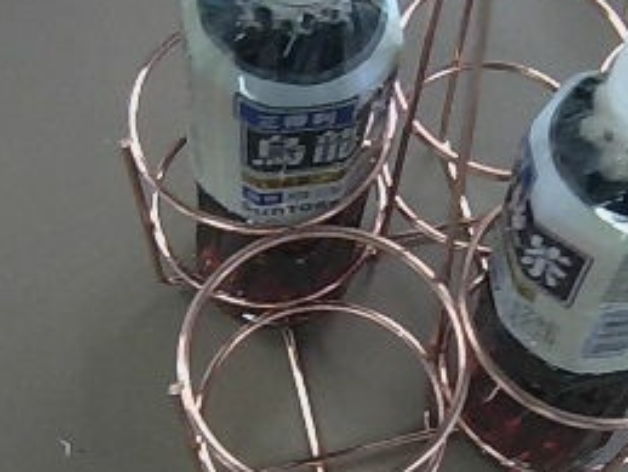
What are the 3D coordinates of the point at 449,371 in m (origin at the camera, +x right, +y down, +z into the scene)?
(0.054, 0.054, 0.444)

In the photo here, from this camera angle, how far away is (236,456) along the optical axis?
431 mm

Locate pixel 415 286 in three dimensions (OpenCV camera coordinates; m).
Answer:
(0.042, 0.021, 0.464)

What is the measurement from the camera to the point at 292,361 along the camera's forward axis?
449mm

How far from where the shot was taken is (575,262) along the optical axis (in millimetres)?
289

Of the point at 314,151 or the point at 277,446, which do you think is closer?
the point at 314,151

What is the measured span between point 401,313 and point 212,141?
0.146 m

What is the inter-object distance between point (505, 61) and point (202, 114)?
224 mm

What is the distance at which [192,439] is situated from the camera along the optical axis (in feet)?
1.419

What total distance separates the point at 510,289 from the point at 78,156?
0.233 meters

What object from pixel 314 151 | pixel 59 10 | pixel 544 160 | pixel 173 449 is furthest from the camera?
pixel 59 10

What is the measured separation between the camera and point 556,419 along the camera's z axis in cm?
35.5

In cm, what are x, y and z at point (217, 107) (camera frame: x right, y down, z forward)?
(-2.7, -3.6, 32.5)

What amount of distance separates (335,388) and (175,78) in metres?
0.161

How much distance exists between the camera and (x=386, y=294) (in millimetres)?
463

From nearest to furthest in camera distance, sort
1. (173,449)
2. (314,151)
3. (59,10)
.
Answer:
1. (314,151)
2. (173,449)
3. (59,10)

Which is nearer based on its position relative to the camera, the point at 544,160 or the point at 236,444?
the point at 544,160

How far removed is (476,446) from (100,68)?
23.4 centimetres

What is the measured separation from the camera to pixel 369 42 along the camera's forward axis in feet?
1.031

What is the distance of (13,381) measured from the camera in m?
0.445

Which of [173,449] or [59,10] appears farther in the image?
[59,10]

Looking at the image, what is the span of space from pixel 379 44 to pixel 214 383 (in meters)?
0.179

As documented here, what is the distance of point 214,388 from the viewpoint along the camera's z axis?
44.4 centimetres
